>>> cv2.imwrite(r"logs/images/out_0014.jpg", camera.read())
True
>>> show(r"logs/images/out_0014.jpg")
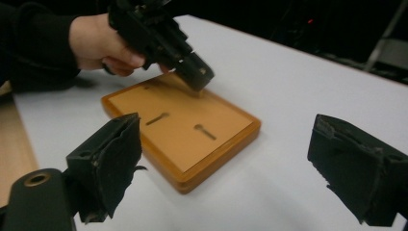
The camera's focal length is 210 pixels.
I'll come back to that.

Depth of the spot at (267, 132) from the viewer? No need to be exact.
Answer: 26 cm
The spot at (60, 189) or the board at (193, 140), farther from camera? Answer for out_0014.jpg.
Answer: the board at (193, 140)
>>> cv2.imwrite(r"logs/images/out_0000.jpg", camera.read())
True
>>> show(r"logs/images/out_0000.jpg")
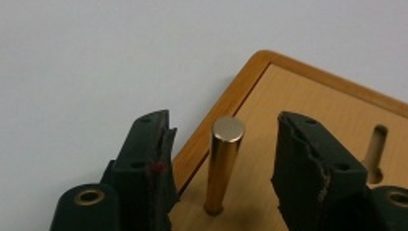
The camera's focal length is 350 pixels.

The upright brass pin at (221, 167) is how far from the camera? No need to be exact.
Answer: 9 cm
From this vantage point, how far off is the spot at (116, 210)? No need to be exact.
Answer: 6 cm
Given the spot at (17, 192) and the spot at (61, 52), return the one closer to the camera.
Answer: the spot at (17, 192)
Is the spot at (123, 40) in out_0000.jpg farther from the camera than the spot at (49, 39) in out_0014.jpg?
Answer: no
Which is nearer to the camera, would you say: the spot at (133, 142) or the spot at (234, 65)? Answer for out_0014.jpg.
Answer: the spot at (133, 142)
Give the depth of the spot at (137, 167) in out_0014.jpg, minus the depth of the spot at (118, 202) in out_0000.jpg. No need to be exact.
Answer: 15 cm
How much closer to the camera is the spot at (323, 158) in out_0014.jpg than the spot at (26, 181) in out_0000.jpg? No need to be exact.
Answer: 5 cm
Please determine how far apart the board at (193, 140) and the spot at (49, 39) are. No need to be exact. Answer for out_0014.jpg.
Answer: 21 cm
